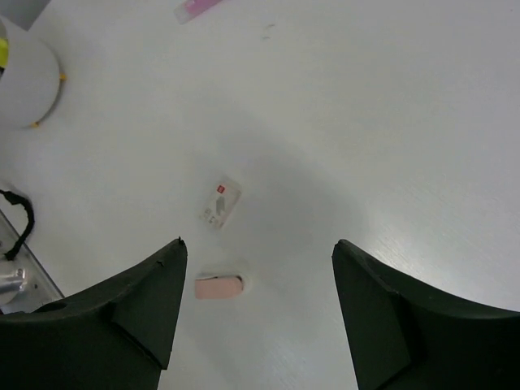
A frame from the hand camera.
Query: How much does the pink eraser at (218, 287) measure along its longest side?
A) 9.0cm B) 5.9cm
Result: B
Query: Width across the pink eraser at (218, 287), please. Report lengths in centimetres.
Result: 2.5cm
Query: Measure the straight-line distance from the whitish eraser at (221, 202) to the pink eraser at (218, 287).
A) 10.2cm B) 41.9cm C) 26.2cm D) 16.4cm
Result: A
